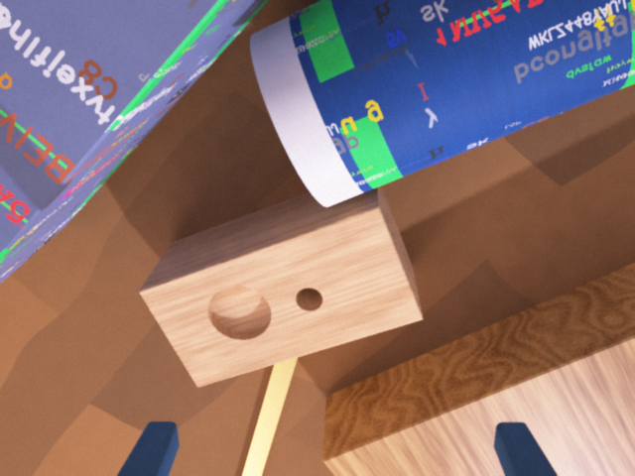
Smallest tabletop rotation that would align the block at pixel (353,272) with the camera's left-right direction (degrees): 22
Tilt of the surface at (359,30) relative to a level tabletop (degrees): 39
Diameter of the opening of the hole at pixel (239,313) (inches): 1
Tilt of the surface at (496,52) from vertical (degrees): 89
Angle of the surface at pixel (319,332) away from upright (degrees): 90
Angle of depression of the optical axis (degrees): 65
